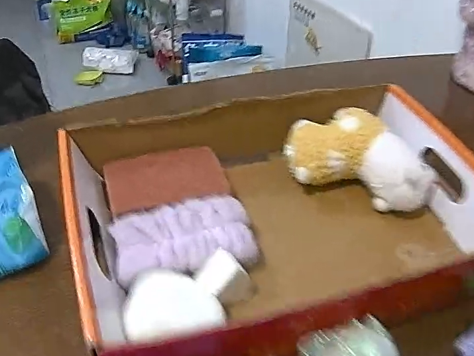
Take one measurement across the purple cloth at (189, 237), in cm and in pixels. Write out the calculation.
True size ≈ 9.8 cm
Endpoints: (117, 250), (249, 228)
Size in the image = √((249 − 117)² + (250 − 228)²) = 134 px
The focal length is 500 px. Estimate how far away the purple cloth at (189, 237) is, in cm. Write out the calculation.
Distance = focal length × true size / size in the image = 500 × 9.8 / 134 = 36.6 cm
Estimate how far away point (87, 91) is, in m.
2.129
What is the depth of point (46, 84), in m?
2.220
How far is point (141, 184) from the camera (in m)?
0.408
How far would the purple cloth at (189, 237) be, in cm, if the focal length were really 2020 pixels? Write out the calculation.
Distance = focal length × true size / size in the image = 2020 × 9.8 / 134 = 147.7 cm
